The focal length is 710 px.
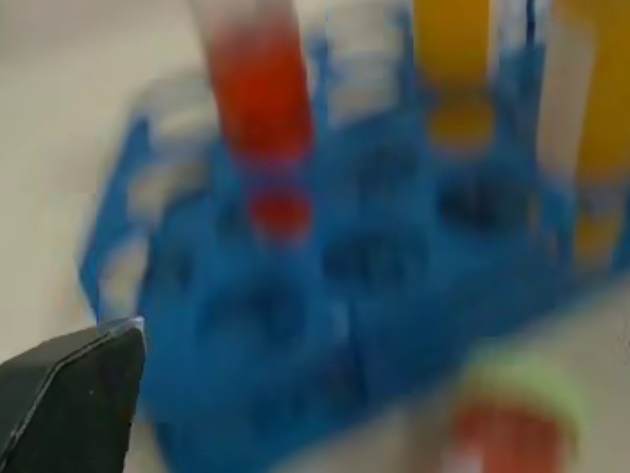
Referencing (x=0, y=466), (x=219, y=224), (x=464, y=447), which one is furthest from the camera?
(x=219, y=224)

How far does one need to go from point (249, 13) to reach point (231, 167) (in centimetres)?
5.0

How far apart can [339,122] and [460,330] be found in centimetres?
7.8

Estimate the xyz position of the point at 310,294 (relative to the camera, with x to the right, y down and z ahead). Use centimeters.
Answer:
(-0.1, 1.5, 17.9)

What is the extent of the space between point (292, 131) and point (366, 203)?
3.4 cm

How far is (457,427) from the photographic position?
17.4 centimetres

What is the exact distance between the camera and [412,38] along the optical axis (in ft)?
0.823

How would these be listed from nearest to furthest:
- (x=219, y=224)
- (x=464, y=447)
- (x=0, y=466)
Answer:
(x=0, y=466)
(x=464, y=447)
(x=219, y=224)

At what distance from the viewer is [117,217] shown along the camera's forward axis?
0.216 m

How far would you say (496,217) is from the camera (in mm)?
191

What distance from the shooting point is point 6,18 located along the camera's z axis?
17.43 inches

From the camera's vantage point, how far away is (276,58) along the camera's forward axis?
20.0 centimetres

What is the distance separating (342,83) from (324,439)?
12.1 cm

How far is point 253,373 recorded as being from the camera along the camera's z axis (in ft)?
0.541

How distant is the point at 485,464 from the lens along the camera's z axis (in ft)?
0.520

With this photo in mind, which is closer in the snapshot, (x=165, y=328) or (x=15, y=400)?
(x=15, y=400)

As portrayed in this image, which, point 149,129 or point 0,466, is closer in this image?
point 0,466

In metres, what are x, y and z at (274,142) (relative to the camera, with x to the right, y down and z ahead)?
(-0.012, -0.028, 0.216)

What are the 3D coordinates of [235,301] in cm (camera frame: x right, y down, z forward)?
(-2.0, 1.7, 18.3)

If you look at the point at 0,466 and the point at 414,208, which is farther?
the point at 414,208

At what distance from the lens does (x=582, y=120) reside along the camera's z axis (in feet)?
0.591

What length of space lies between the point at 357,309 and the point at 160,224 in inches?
2.76

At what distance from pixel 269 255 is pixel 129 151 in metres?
0.073
